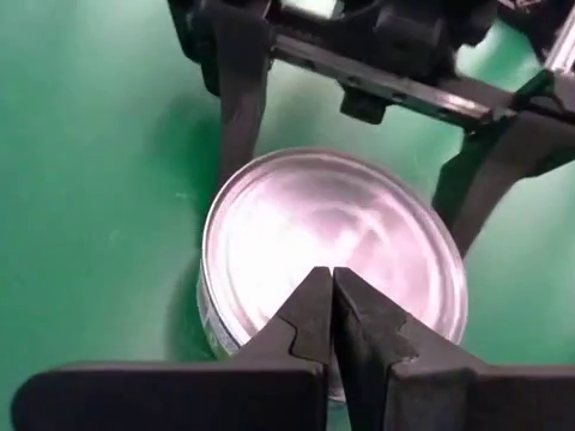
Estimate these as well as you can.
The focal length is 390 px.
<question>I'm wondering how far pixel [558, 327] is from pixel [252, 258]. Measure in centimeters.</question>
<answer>Best guess: 19.1 centimeters.</answer>
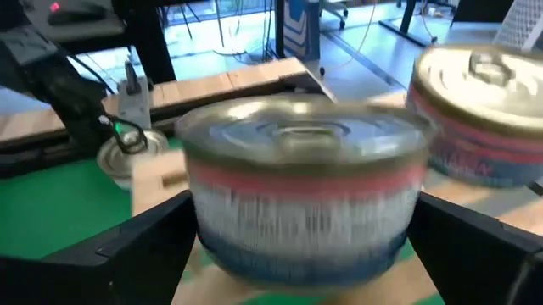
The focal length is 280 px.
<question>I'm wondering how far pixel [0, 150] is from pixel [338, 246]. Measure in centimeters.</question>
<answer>Best guess: 53.0 centimeters.</answer>
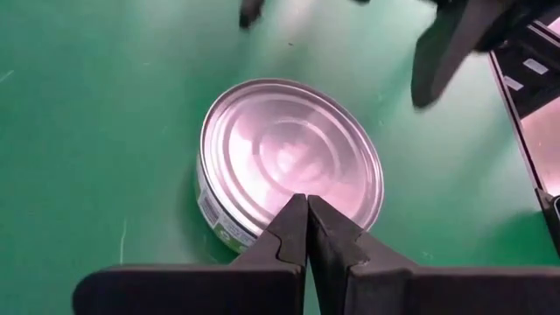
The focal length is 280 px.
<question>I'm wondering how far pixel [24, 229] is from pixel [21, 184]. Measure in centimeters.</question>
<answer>Best guess: 1.8 centimeters.</answer>
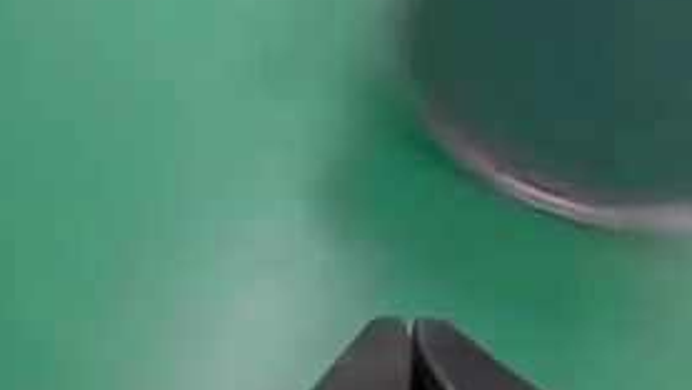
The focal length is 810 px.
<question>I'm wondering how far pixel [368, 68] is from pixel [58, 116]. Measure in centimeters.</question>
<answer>Best guess: 7.0 centimeters.</answer>
